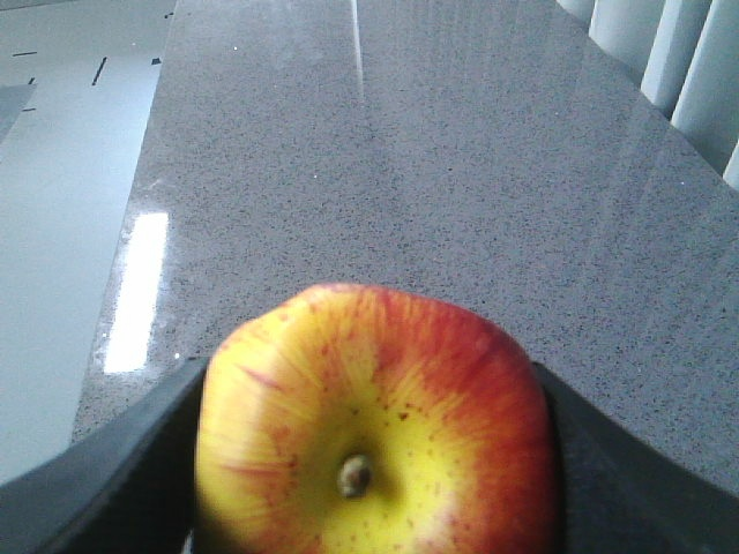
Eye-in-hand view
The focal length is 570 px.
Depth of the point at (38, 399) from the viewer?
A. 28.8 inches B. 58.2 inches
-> B
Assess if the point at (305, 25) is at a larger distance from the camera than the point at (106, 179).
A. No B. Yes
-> A
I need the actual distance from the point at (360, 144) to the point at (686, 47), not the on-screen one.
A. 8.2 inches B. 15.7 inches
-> B
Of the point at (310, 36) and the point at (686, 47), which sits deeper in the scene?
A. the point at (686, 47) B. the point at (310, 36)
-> B
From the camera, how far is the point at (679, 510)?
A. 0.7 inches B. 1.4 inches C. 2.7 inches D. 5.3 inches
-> C
